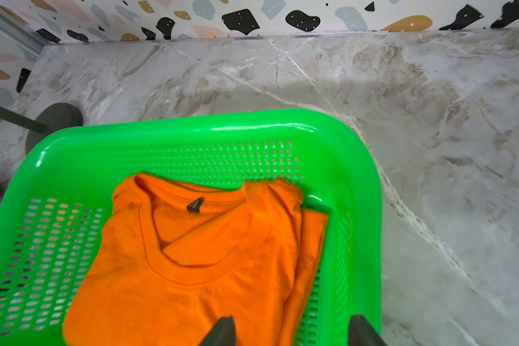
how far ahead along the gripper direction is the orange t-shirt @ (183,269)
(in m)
0.111
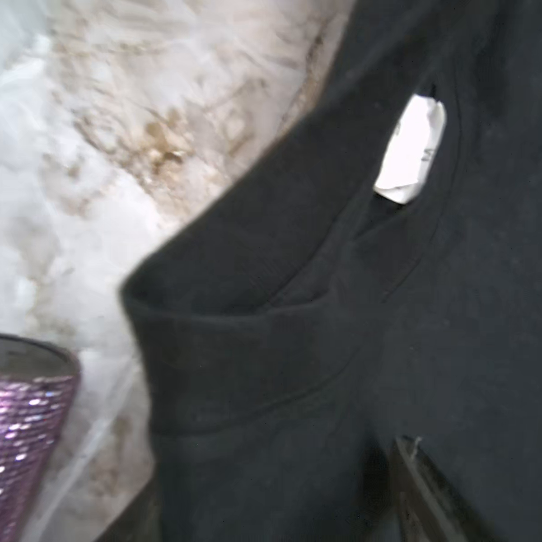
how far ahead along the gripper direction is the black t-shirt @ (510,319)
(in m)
0.029
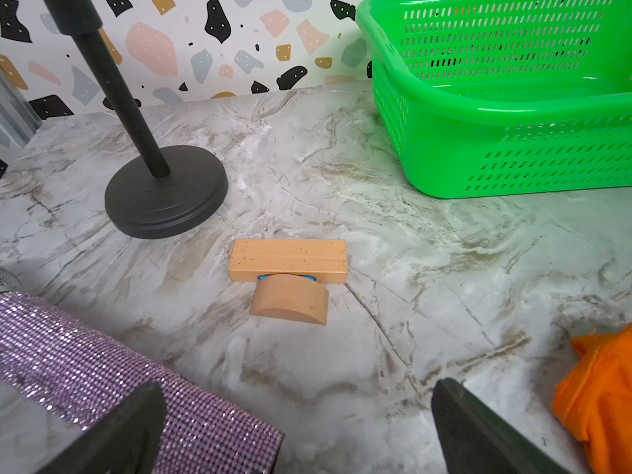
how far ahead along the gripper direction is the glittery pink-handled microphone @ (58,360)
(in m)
0.034
